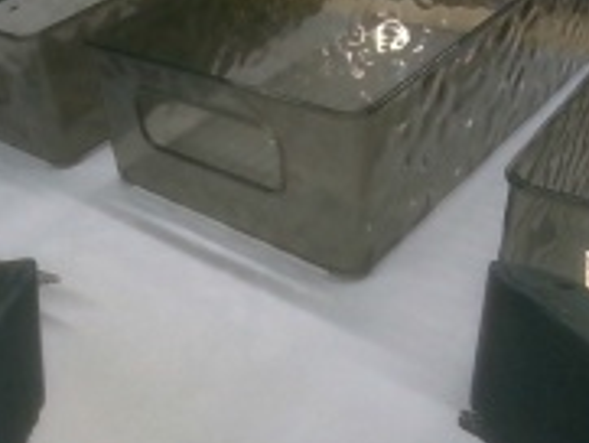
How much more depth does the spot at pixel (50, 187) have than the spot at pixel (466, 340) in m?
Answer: 0.10
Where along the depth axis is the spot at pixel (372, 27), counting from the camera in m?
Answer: 0.50
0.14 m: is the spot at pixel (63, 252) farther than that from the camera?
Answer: Yes.
